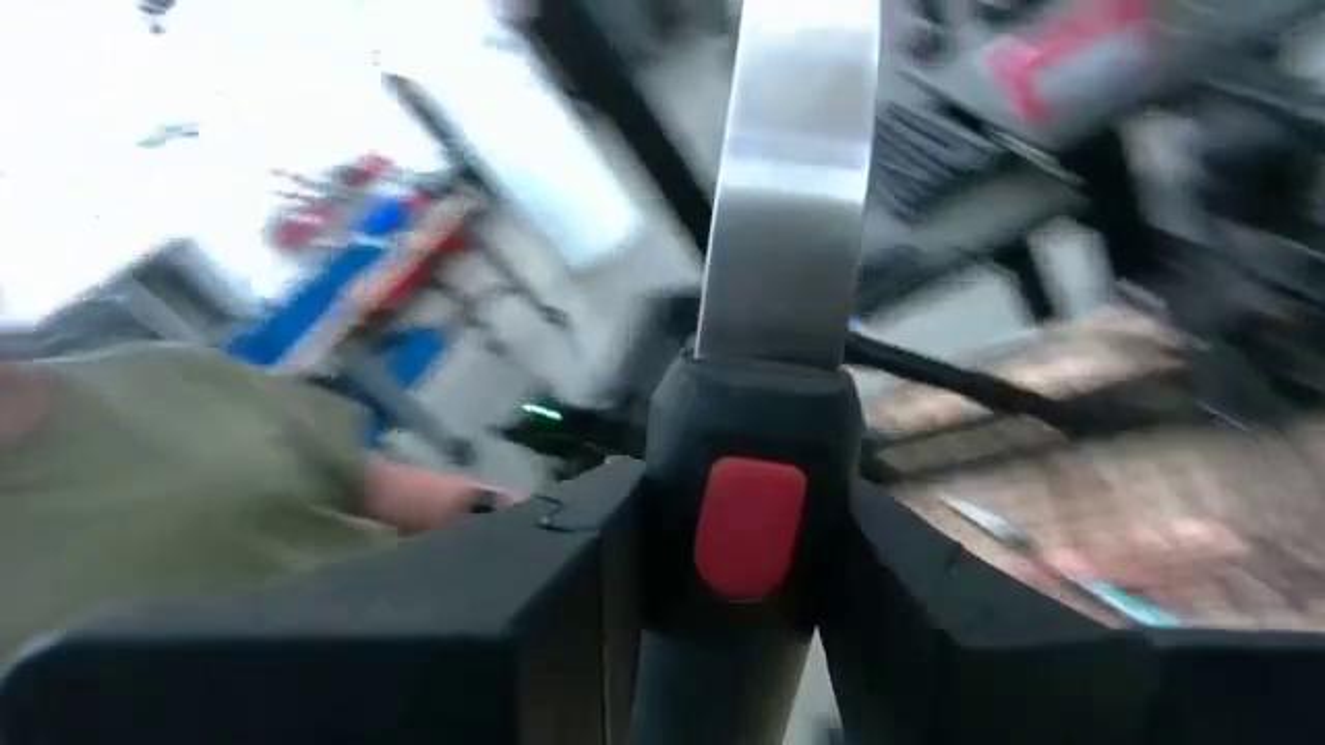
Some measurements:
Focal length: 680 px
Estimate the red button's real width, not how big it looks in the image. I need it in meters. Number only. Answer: 0.012
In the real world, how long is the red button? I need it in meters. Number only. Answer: 0.019
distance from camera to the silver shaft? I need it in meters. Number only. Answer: 0.091
